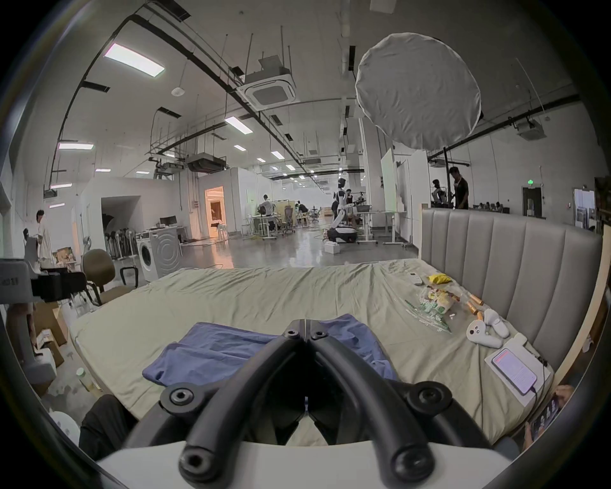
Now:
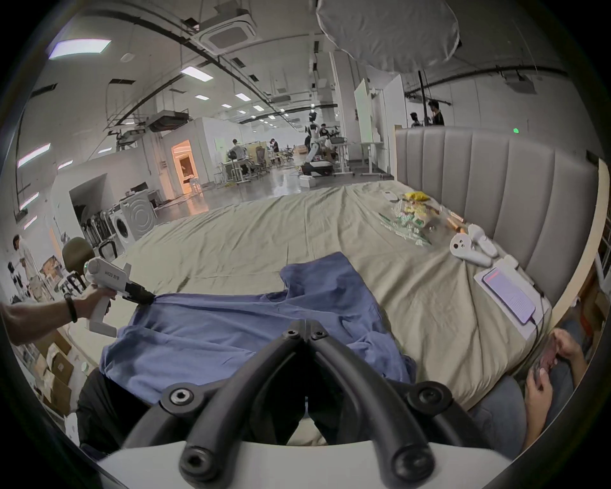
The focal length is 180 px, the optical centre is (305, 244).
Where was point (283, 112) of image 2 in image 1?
[312, 173]
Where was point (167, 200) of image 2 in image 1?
[193, 239]
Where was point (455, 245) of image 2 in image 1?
[471, 331]
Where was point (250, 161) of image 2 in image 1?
[278, 219]
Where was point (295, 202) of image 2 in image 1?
[326, 277]
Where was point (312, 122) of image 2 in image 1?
[341, 189]
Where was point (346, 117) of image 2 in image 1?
[371, 183]
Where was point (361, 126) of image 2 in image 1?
[386, 194]
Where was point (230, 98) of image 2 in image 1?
[266, 153]
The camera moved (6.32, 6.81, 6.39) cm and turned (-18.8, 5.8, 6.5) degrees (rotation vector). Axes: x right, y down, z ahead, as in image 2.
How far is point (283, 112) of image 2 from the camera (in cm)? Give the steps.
Same point in image 1: (312, 173)
Lens distortion: too large to triangulate
Depth by eye ≈ 602.7 cm
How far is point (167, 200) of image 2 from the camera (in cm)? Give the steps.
Same point in image 1: (193, 239)
Lens distortion: too large to triangulate
Depth by eye ≈ 586.2 cm
